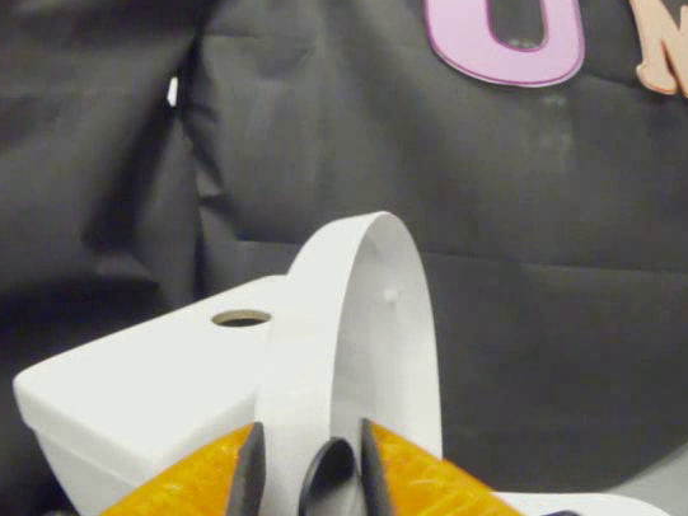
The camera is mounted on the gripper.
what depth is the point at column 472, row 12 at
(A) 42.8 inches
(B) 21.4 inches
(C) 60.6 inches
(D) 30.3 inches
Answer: (B) 21.4 inches
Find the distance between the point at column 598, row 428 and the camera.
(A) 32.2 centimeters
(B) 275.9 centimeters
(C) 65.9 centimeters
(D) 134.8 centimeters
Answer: (C) 65.9 centimeters
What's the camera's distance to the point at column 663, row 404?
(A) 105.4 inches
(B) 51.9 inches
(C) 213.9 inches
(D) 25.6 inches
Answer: (D) 25.6 inches
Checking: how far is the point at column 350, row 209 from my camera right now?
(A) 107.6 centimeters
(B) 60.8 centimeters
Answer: (B) 60.8 centimeters
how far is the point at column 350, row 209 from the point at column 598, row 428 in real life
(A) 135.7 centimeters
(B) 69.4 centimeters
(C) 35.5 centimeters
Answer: (B) 69.4 centimeters
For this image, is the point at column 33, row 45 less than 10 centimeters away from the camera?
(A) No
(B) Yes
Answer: (A) No
